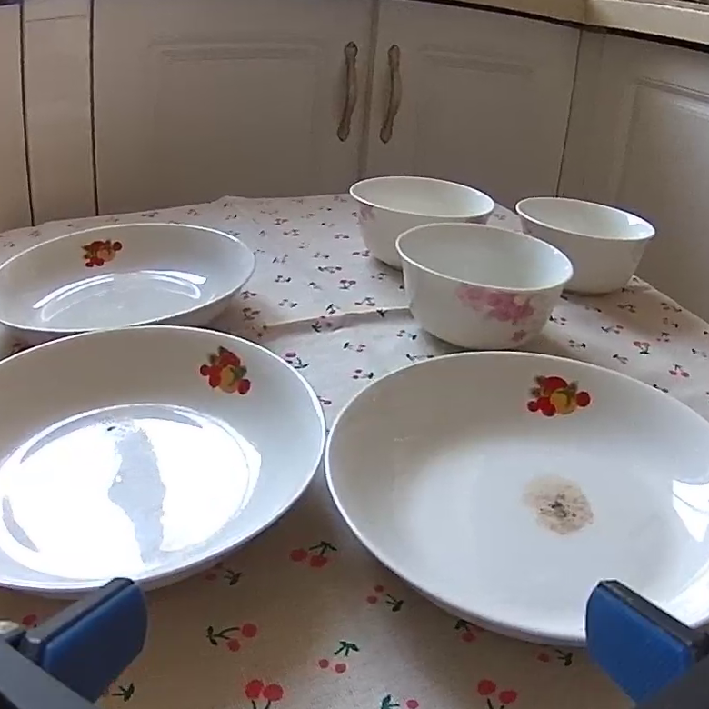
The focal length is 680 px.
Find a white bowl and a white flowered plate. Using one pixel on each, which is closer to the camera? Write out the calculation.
White bowl: pixel (478, 288), depth ≈ 35.8 cm
White flowered plate: pixel (504, 481), depth ≈ 29.5 cm
Depths: 29.5 < 35.8
Closer: white flowered plate
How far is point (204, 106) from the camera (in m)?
0.792
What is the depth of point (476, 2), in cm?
81.1
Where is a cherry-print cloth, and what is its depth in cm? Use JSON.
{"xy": [296, 654], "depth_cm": 21.9}
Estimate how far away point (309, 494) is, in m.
0.287
